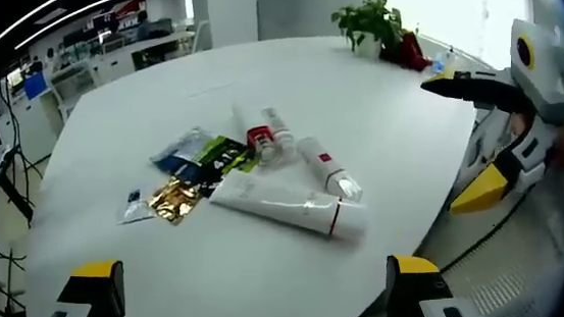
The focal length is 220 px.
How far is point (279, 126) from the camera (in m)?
0.347
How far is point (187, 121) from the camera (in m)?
0.442
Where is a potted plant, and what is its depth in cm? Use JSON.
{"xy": [370, 25], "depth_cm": 72.3}
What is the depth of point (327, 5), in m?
2.177
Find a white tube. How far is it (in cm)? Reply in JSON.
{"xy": [321, 212], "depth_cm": 21.7}
